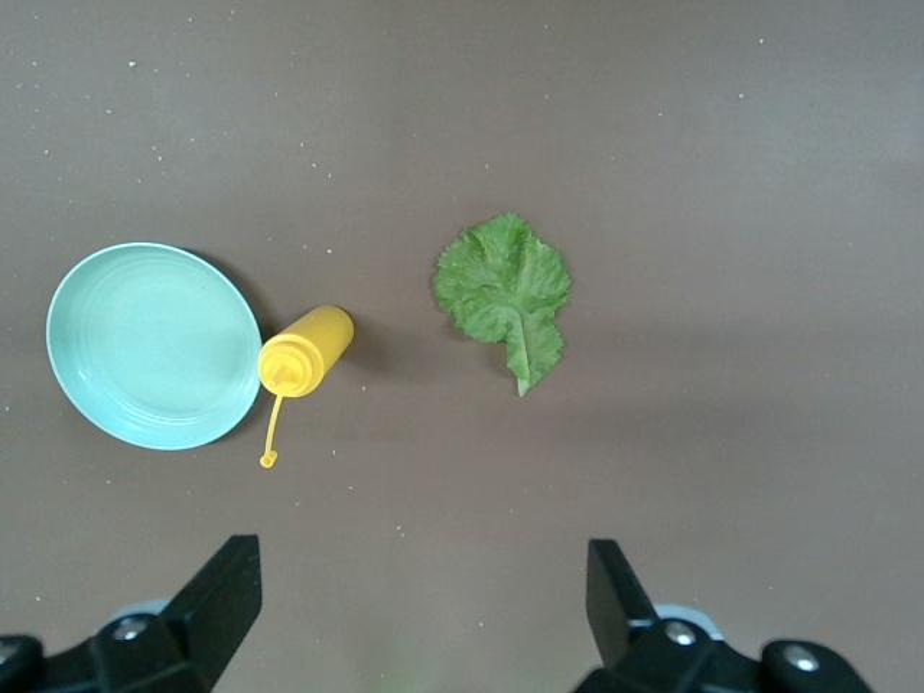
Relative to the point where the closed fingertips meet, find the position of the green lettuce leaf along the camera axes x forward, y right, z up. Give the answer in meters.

[0.357, 0.044, 0.122]

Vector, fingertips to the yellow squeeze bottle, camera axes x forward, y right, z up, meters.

[0.224, -0.107, 0.054]

